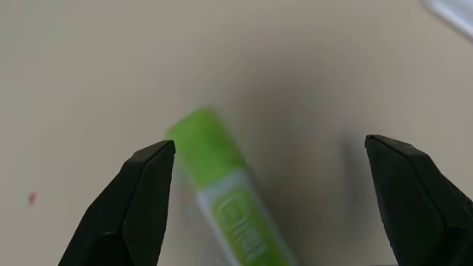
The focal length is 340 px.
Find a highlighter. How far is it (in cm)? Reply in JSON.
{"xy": [230, 195], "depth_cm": 14.5}
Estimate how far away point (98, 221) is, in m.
0.080
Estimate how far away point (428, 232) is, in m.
0.080
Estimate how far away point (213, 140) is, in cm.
15.5
